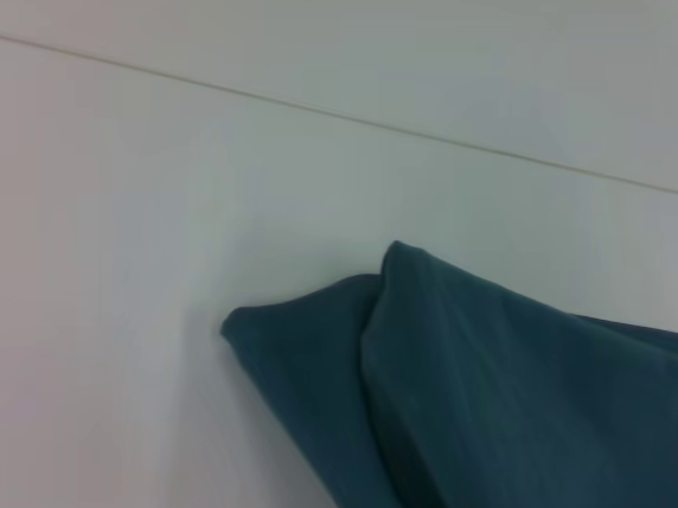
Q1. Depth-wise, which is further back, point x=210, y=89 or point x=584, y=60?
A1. Point x=584, y=60.

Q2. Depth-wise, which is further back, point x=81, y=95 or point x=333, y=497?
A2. Point x=81, y=95.

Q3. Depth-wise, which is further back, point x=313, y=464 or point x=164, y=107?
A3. Point x=164, y=107.

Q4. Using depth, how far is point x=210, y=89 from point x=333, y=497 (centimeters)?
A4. Around 18.7 centimeters.

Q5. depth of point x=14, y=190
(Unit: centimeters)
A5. Around 26.6 centimeters.

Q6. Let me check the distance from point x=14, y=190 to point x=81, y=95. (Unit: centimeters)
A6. Around 5.6 centimeters.

